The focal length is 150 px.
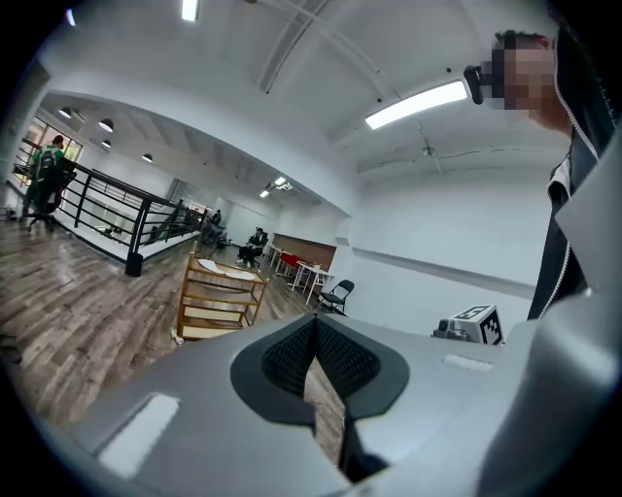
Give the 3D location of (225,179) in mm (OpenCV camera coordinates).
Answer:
(-4116, -3039, 5954)

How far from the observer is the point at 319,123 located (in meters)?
2.345

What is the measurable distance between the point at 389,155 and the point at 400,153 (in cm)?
23.6

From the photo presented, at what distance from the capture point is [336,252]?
3407mm

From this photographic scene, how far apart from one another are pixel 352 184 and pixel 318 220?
1844 millimetres

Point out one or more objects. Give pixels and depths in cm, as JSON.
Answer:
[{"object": "cart", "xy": [219, 293], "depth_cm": 113.7}]

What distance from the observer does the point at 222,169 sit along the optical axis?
18.882 ft

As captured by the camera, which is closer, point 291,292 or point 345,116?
point 345,116

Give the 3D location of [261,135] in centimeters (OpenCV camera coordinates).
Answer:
(-83.3, -175.0, 197.2)

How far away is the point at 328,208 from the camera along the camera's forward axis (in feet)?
14.702

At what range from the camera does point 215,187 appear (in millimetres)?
5803

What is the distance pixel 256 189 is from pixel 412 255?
652.8 cm

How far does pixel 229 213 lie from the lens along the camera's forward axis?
601.0 cm

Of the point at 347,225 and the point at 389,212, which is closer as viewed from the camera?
the point at 389,212

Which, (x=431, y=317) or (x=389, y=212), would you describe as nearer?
(x=431, y=317)

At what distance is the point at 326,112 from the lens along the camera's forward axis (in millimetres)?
2044

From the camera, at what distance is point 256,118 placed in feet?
6.133

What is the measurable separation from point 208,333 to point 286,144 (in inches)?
110.53
